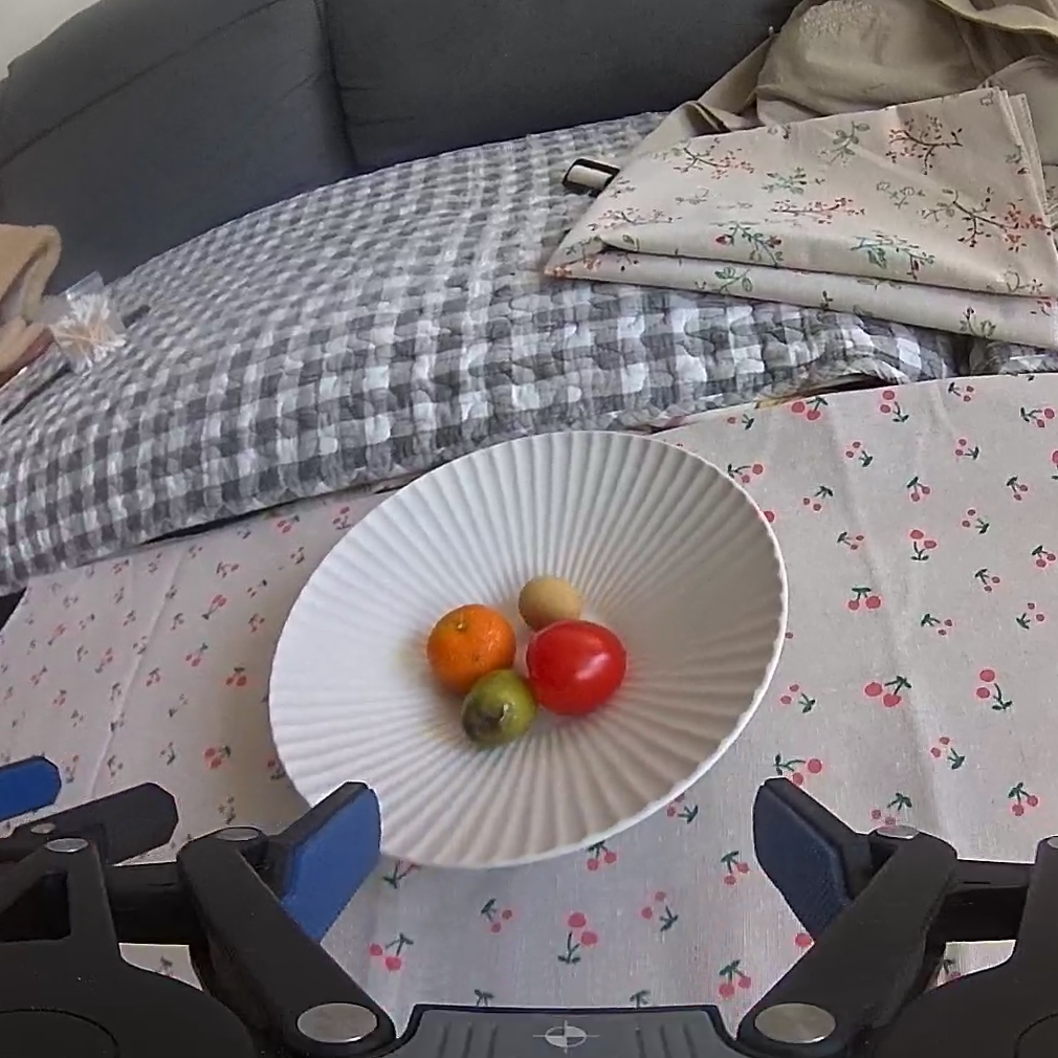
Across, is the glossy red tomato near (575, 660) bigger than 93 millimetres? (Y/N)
N
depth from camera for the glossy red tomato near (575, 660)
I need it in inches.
11.5 inches
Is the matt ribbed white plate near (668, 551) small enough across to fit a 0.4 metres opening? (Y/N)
Y
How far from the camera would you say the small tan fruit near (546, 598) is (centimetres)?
32.6 centimetres
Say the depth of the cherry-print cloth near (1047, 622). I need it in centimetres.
27.6 centimetres
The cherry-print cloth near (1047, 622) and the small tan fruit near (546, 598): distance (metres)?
0.210 metres
